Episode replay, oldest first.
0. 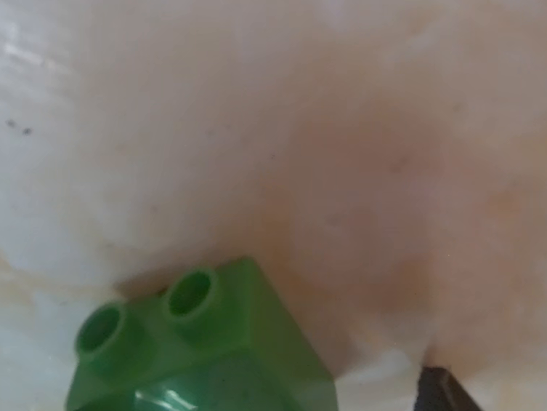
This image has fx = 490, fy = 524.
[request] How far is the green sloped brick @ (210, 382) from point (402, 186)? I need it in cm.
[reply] 4.0
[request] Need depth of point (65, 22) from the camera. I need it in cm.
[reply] 5.9
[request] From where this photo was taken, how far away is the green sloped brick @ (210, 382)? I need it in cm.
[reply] 7.6
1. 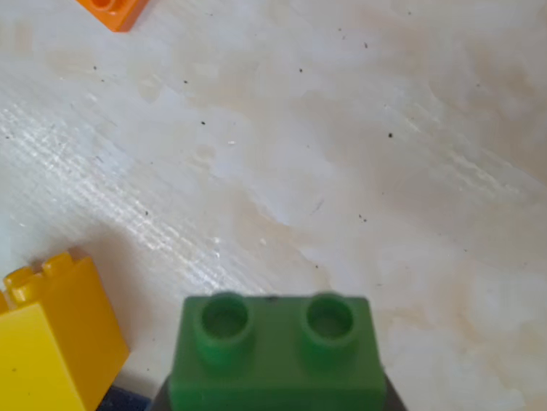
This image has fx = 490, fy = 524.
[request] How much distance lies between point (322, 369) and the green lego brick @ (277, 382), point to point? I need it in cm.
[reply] 0.7
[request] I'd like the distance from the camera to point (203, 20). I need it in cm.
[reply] 15.4
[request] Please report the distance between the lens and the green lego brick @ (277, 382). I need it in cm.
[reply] 7.6
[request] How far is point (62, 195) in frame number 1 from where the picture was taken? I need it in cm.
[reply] 17.7
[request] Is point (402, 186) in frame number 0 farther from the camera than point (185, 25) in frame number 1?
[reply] no
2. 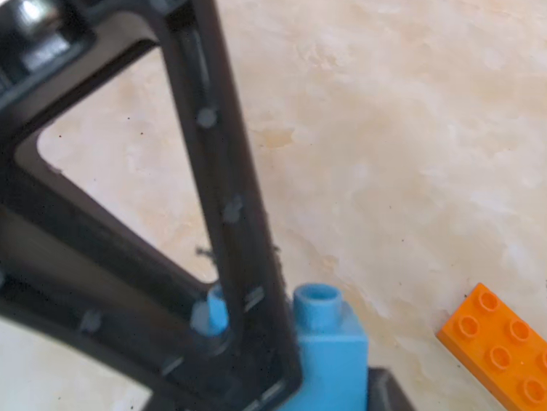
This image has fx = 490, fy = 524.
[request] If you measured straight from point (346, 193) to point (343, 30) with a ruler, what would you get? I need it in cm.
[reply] 13.2
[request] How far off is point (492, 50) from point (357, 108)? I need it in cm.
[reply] 12.0
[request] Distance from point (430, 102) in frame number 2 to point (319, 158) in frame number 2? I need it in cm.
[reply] 8.9
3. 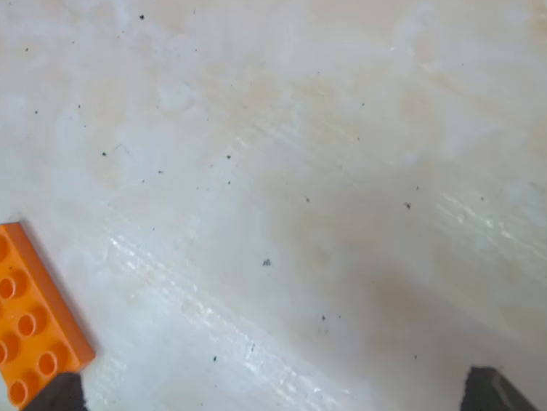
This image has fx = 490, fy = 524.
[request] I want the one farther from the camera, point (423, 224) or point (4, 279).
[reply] point (4, 279)
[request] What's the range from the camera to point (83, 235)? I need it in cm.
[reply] 20.5
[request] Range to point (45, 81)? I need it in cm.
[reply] 21.0
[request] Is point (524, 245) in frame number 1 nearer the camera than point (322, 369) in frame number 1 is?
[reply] no
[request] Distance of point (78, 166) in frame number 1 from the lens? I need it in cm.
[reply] 17.3
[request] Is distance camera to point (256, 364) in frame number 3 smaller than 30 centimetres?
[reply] yes
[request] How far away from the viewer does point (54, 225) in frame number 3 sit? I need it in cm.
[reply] 20.9
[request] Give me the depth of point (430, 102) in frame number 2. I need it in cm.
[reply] 31.4
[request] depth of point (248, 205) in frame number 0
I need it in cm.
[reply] 7.8
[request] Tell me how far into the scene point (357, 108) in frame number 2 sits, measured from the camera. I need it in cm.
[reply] 30.8
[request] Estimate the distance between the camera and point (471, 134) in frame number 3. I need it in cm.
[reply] 16.7
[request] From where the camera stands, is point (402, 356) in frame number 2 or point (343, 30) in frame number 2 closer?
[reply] point (402, 356) in frame number 2
